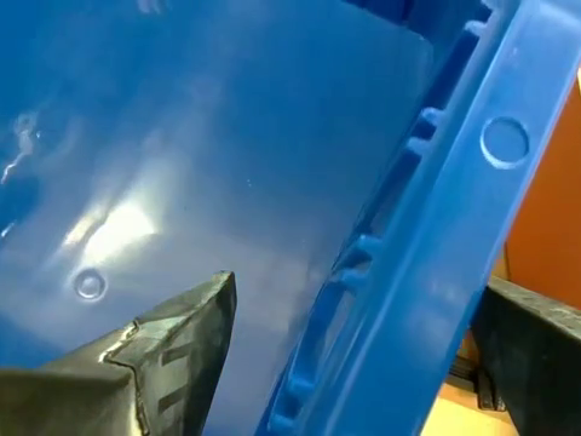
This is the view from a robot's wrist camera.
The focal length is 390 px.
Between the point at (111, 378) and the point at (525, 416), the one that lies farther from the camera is the point at (525, 416).
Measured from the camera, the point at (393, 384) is 7.0 centimetres away.
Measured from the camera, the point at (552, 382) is 6.9 centimetres away.
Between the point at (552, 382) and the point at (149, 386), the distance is 7.1 centimetres.
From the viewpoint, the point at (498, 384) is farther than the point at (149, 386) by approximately 2.3 centimetres.
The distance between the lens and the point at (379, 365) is 7.0 centimetres.
